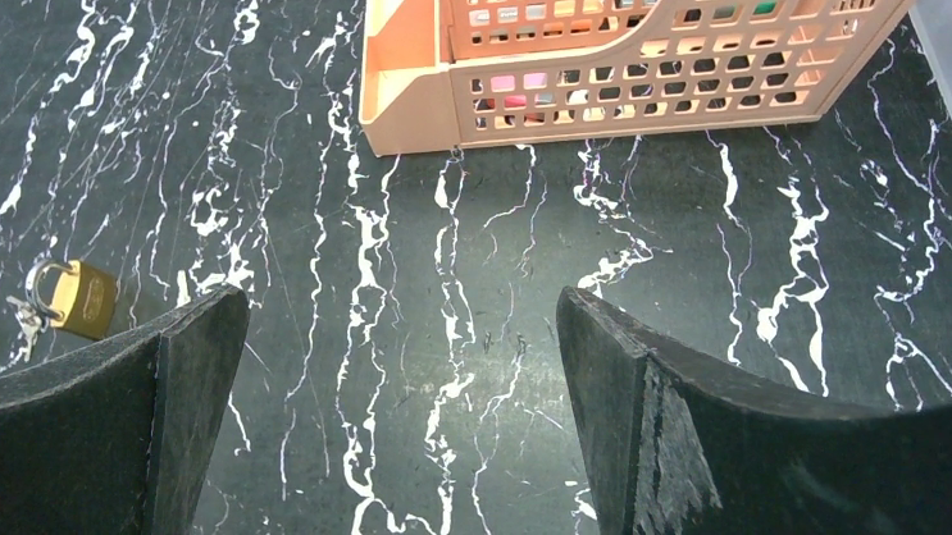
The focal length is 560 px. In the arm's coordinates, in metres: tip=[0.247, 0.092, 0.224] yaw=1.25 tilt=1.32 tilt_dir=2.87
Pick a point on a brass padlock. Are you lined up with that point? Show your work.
Brass padlock: pixel (77, 310)
Where the gripper would land if it went straight down: (476, 410)
Error right in the picture ≈ -0.266 m
Error up in the picture ≈ 0.070 m
Picture right, in the arm's axes = (cos(yaw), sin(yaw)) = (cos(1.25), sin(1.25)) = (0.315, 0.949)
Picture up, in the arm's axes = (-sin(yaw), cos(yaw)) = (-0.949, 0.315)
Move = error right · picture right + error up · picture up = -0.266 · (0.315, 0.949) + 0.070 · (-0.949, 0.315) = (-0.150, -0.230) m
New position = tip + move = (0.247, 0.092) + (-0.150, -0.230) = (0.097, -0.138) m
Distance to move = √((-0.150)² + (-0.230)²) = 0.275 m
Lined up (within 0.02 m)? 0.275 ≥ 0.02, so no
